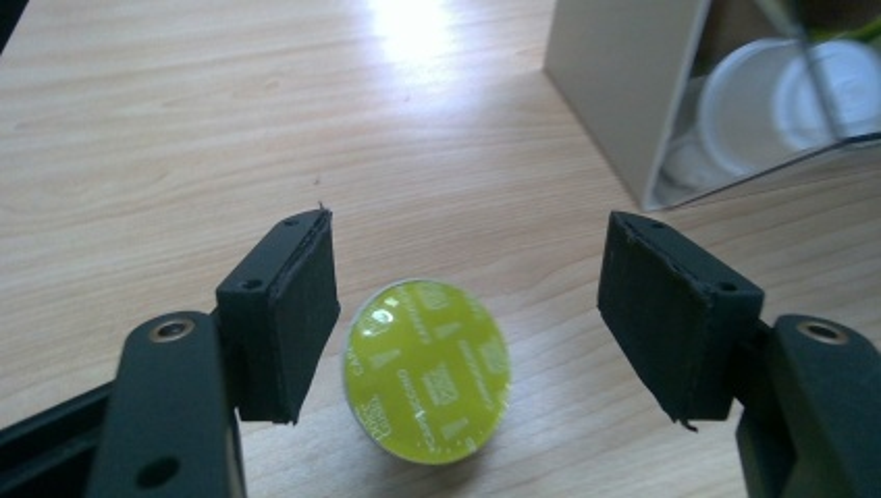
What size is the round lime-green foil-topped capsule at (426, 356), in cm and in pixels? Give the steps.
True size: about 5.3 cm
Edges: (426, 281), (426, 463)
Apparent size = 463 - 281 = 182 px
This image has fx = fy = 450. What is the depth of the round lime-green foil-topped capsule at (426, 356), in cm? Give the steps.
Depth = focal length * true size / apparent size = 450 * 5.3 / 182 = 13.1 cm
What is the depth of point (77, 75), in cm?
27.6
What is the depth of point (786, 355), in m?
0.063
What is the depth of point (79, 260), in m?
0.194
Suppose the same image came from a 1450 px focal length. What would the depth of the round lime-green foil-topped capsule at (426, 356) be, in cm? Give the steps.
Depth = focal length * true size / apparent size = 1450 * 5.3 / 182 = 42.2 cm
